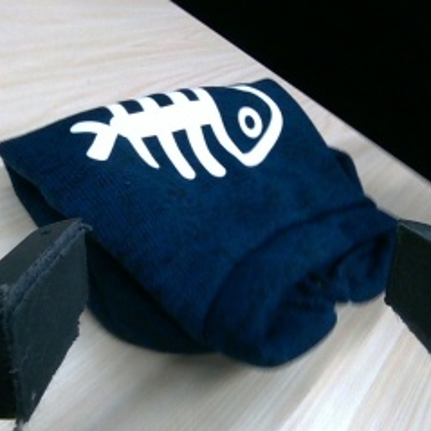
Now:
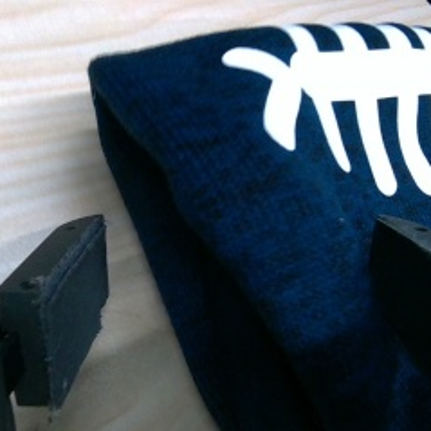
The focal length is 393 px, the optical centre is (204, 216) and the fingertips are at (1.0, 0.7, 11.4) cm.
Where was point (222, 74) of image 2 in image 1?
[69, 137]
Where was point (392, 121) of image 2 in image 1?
[185, 142]
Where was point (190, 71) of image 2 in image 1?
[52, 139]
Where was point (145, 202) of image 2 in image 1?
[44, 216]
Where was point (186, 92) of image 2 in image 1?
[47, 149]
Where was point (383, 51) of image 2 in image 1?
[169, 106]
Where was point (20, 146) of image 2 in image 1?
out of view
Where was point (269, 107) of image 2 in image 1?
[93, 146]
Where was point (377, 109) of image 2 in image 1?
[173, 137]
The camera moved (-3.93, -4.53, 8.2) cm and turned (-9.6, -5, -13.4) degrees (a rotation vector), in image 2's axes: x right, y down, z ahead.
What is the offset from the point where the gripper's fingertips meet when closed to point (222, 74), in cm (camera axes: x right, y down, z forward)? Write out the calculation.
Same point in image 1: (69, 137)
Lens distortion: small
Corrected for the turn = (69, 137) rotated by (9.6, 5, 13.4) degrees = (130, 42)
Disparity in x = 130 - 222 = -92 px
Pixels from centre = 130 - 204 = -74 px
Depth = (focal length · move right - pixels from centre · move ahead) / disparity = (393 · (-3.93) - (-74) · 8.2) / (-92) = (-1544.49 - (-606.8)) / (-92) = -937.69 / (-92) = 10.2 cm
Right of the camera = (x - centre x) · depth / focal length = (222 - 204) · 10.2 / 393 = 0.5 cm
Down from the camera = (y - centre y) · depth / focal length = (74 - 216) · 10.2 / 393 = -3.7 cm
From the fingertips = (right, down, depth) - fingertips = (0.5, -3.7, 10.2) - (1.0, 0.7, 11.4) = (-0.5, -4.4, -1.2) cm
Would closing now pinch that exact spot? no
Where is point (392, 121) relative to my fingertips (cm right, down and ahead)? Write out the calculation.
Same point in image 1: (185, 142)
Lens distortion: small
Corrected for the turn = (185, 142) rotated by (9.6, 5, 13.4) degrees = (245, 73)
Disparity in x = 245 - 392 = -147 px
Pixels from centre = 245 - 204 = 41 px
Depth = (focal length · move right - pixels from centre · move ahead) / disparity = (393 · (-3.93) - 41 · 8.2) / (-147) = (-1544.49 - 336.2) / (-147) = -1880.69 / (-147) = 12.8 cm
Right of the camera = (x - centre x) · depth / focal length = (392 - 204) · 12.8 / 393 = 6.1 cm
Down from the camera = (y - centre y) · depth / focal length = (121 - 216) · 12.8 / 393 = -3.1 cm
From the fingertips = (right, down, depth) - fingertips = (6.1, -3.1, 12.8) - (1.0, 0.7, 11.4) = (5.1, -3.8, 1.4) cm
Would closing now pinch that exact spot? no
